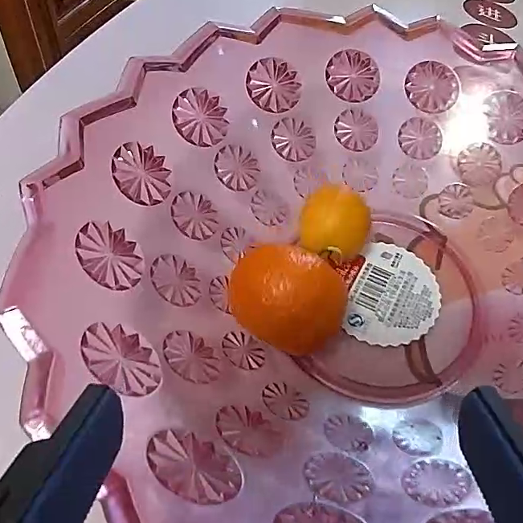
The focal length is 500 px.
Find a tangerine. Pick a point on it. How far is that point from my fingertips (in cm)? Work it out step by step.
Where the fingertips would meet: pixel (283, 391), depth ≈ 13.1 cm
Tangerine: pixel (285, 292), depth ≈ 17.2 cm
Forward = object depth − fingertip depth = 17.2 − 13.1 = 4.1 cm
Right of the fingertips ≈ 0.1 cm
Down from the fingertips ≈ -2.4 cm
Straight-line distance = √(forward² + right² + down²) = √(4.1² + 0.1² + (-2.4)²) = 4.8 cm
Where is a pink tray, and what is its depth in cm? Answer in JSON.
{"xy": [312, 492], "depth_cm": 14.1}
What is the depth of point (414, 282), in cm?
22.0
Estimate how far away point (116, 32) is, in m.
0.36
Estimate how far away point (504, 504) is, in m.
0.08
